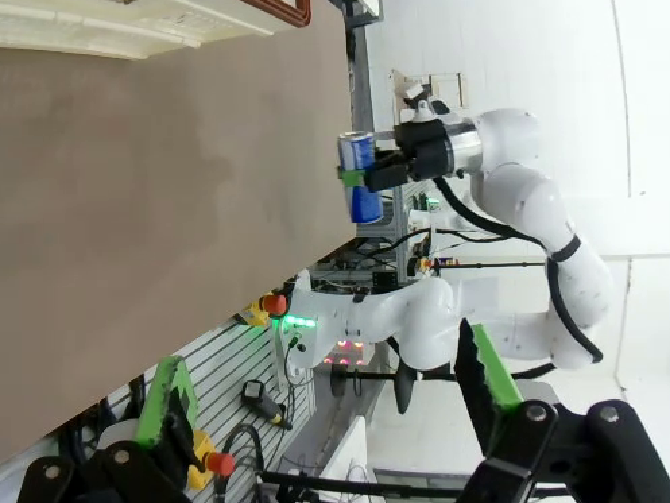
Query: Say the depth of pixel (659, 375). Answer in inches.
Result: Depth: 159.9 in.
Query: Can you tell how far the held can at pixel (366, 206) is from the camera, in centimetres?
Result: The camera is 71.7 cm from the held can at pixel (366, 206).
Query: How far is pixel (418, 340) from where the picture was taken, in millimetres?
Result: Around 1040 mm.
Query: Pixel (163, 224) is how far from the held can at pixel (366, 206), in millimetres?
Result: Around 302 mm.
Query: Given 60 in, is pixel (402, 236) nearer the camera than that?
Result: no
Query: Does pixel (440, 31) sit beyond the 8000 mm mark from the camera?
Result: no
